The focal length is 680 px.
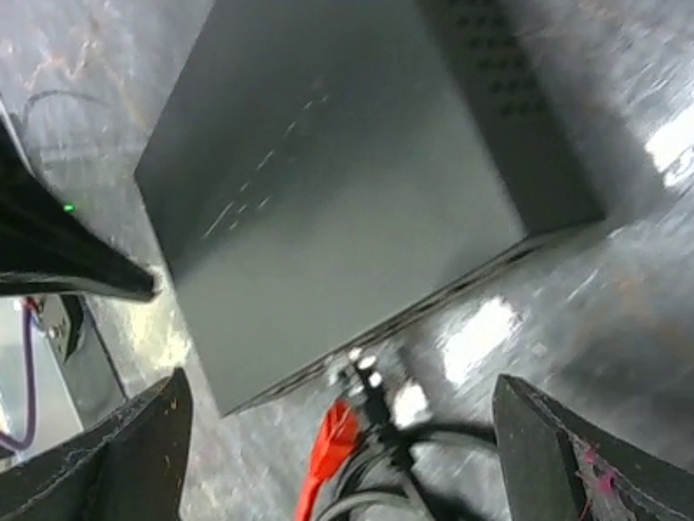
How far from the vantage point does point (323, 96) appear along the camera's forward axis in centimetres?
15.7

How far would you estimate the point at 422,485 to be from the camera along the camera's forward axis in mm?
197

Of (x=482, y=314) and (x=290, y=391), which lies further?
(x=290, y=391)

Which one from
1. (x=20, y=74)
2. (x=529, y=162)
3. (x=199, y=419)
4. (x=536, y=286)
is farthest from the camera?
(x=20, y=74)

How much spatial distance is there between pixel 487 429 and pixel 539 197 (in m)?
0.07

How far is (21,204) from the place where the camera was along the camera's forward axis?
20.7cm

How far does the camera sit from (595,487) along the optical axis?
86 mm

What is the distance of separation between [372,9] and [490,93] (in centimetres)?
3.0

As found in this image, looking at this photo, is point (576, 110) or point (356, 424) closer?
point (576, 110)

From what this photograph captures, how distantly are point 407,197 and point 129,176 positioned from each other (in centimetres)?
23.4

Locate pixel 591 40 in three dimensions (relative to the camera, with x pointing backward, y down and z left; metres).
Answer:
(-0.130, -0.041, -0.046)

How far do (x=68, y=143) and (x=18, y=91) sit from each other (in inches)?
4.26

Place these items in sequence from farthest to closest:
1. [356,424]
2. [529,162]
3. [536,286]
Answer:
1. [356,424]
2. [536,286]
3. [529,162]

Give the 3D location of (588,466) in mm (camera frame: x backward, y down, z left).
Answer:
(-91, 28, -33)

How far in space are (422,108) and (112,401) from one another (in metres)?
0.38

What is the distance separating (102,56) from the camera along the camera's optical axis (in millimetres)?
337

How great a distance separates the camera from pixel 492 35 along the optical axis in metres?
0.14

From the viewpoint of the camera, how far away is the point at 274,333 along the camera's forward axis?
7.80 inches

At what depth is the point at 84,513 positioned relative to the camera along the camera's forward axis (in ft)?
0.28

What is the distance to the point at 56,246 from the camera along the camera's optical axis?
0.22 metres

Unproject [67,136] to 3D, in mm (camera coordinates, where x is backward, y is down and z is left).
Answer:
(-411, -73, 167)

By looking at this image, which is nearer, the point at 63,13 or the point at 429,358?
the point at 429,358

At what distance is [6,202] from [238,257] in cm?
6.9
